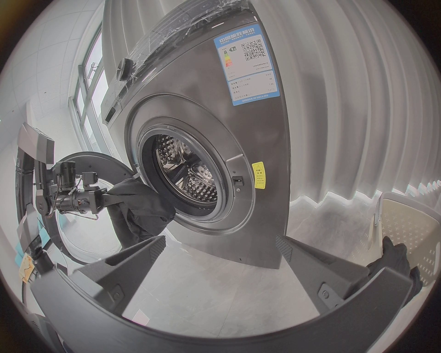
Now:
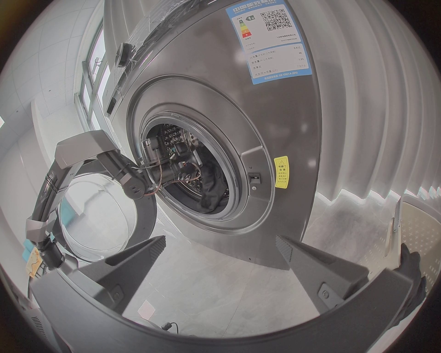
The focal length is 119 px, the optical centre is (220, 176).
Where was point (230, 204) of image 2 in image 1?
[218, 206]
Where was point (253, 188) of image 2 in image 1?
[238, 190]
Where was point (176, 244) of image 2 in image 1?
[169, 248]
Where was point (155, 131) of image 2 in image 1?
[151, 140]
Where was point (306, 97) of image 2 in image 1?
[276, 113]
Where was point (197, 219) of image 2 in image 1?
[188, 222]
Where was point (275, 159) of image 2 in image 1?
[253, 164]
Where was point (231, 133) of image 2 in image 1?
[217, 143]
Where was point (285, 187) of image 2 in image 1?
[263, 187]
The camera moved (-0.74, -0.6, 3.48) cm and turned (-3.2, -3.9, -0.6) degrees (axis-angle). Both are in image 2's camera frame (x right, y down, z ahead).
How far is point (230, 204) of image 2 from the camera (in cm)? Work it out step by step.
Match in image 1: (218, 206)
Lens distortion: small
Without the rotation = (218, 206) rotated by (3.2, 3.9, 0.6) degrees = (226, 199)
Disparity in y = 199 − 204 = -5 px, too small to triangulate
Depth ≈ 26.6 cm
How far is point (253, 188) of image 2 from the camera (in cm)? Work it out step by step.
Match in image 1: (238, 190)
Lens distortion: small
Without the rotation = (238, 190) rotated by (3.2, 3.9, 0.6) degrees = (246, 184)
Disparity in x = 246 − 253 = -7 px, too small to triangulate
Depth ≈ 21.0 cm
